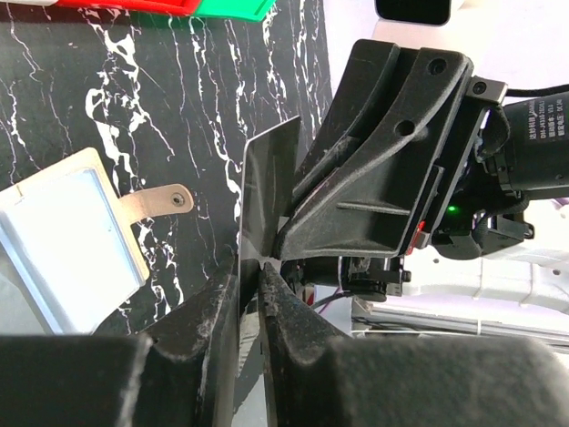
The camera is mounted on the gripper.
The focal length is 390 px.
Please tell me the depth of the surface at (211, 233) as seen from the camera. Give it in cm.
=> 37.6 cm
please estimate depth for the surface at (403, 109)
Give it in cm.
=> 18.3 cm
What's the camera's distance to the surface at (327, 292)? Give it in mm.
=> 628 mm
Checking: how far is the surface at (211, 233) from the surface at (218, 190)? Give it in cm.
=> 4.3 cm
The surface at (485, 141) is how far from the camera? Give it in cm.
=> 24.4 cm
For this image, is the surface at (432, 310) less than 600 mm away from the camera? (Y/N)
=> N
